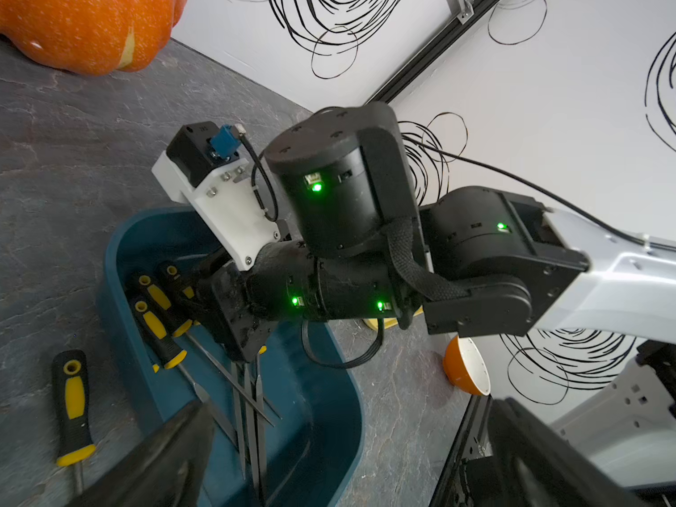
Which ways, and how much each, should the gripper shift so its fingertips land on the dark teal storage box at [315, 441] (inches)? A rough figure will do. Count left and up and forward as positive.
(+1, -8, +5)
